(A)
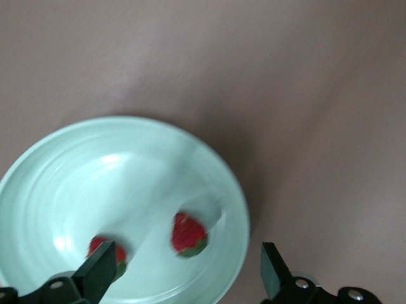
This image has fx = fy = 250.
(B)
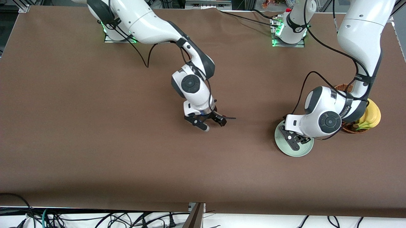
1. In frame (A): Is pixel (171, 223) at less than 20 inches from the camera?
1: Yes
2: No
1
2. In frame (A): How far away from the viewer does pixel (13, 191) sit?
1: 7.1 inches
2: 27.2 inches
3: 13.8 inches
1
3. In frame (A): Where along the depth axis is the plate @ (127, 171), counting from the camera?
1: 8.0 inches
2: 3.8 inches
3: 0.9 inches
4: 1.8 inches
1
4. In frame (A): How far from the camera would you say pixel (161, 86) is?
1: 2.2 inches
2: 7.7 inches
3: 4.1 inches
2
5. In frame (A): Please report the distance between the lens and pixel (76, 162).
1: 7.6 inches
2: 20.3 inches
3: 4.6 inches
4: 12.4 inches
1
